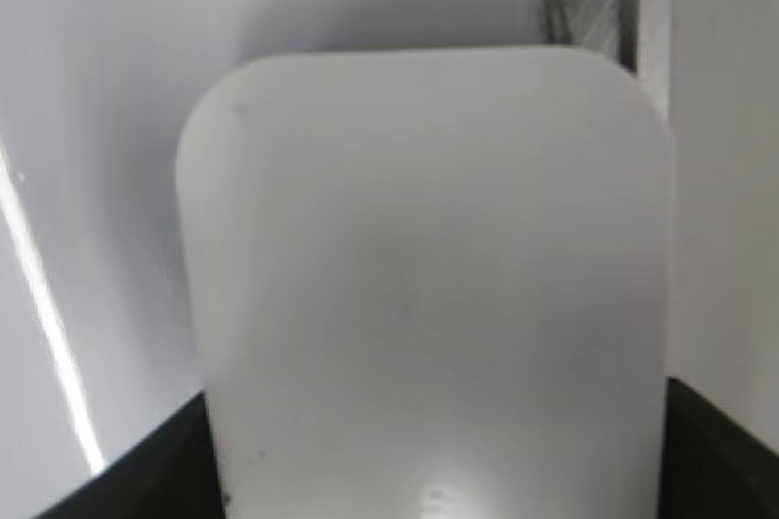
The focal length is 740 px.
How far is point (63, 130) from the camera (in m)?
0.130
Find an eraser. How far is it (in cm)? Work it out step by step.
Pixel: (429, 244)
Edges: (200, 355), (663, 355)
Span in pixels = 663 - 200 = 463 px
Physical span: about 5.9 cm
Depth = focal length * physical span / span in pixels = 740 * 5.9 / 463 = 9.4 cm
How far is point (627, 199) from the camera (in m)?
0.088
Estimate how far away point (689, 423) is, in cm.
10.1
